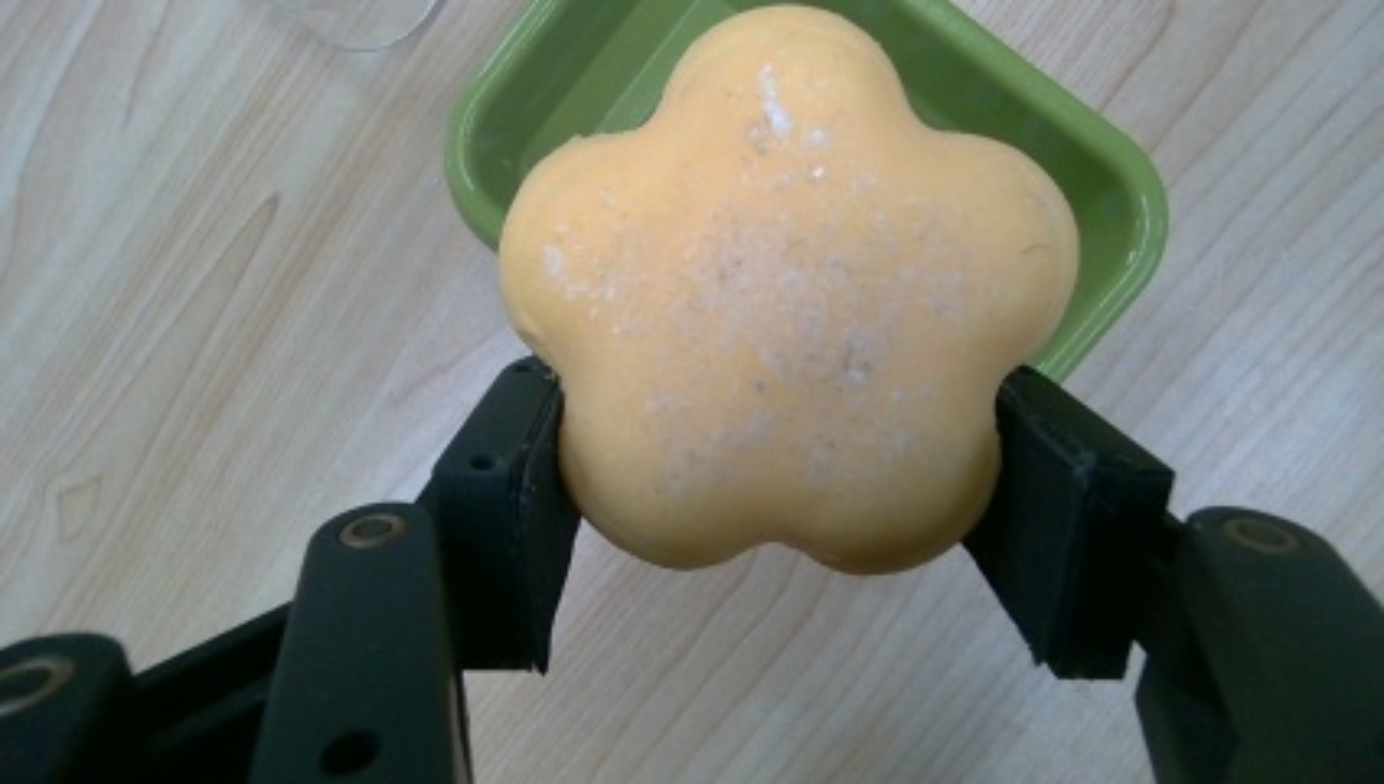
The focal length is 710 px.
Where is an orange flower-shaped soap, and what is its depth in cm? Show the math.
Pixel: (791, 259)
Opposite edges: (607, 536), (923, 124)
Apparent size = √((923 - 607)² + (536 - 124)²) = 519 px
True size ≈ 5.9 cm
Distance from the camera = focal length × true size / apparent size = 710 × 5.9 / 519 = 8.1 cm
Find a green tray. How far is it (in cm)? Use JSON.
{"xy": [569, 83], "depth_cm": 15.5}
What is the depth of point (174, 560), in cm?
19.1
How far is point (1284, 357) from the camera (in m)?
0.163
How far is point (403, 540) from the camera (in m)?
0.068
